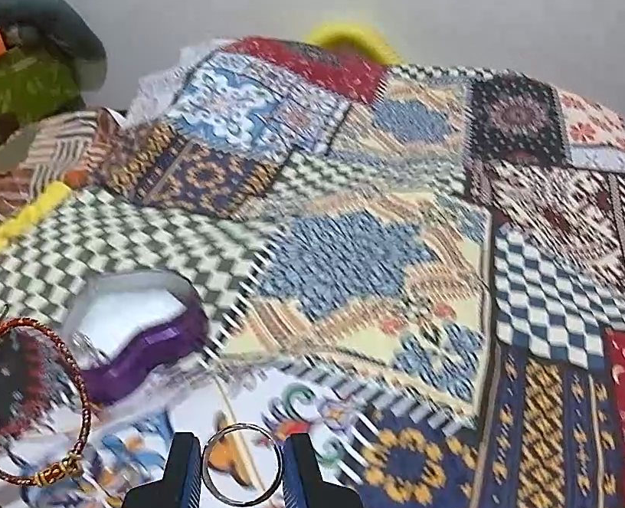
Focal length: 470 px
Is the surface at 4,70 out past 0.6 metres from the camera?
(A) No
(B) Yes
B
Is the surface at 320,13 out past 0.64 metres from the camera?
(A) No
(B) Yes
B
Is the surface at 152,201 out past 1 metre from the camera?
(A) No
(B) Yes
A
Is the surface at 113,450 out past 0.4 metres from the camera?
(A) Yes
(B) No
B
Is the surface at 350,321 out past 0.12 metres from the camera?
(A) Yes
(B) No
A
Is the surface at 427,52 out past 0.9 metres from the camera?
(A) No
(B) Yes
B
